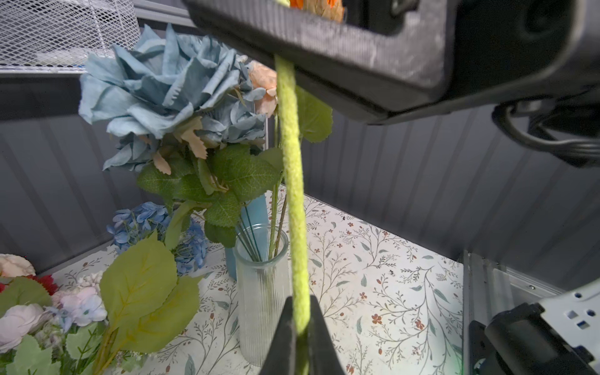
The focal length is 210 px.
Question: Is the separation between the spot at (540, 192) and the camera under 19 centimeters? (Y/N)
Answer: N

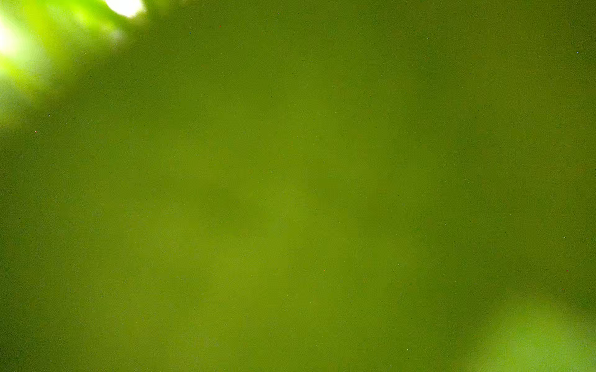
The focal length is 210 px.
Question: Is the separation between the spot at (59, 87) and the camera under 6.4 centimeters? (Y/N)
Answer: Y

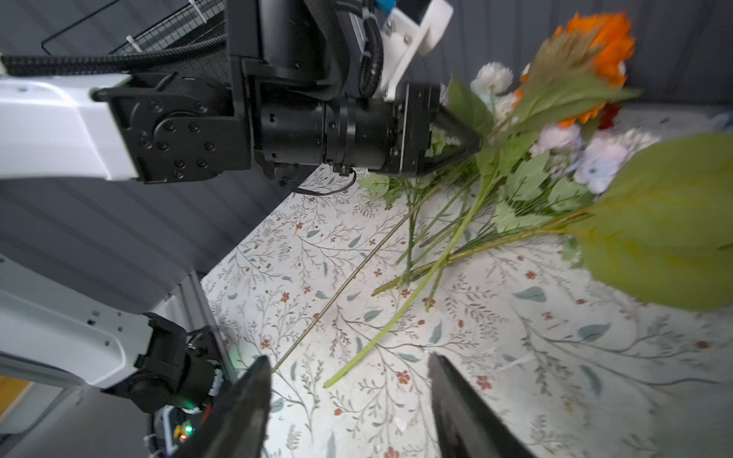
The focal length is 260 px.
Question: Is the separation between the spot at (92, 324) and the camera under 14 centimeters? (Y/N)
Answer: N

